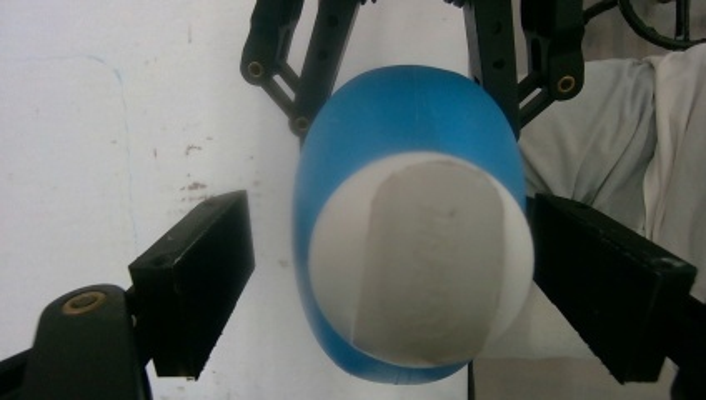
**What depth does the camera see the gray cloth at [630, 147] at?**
about 39.6 cm

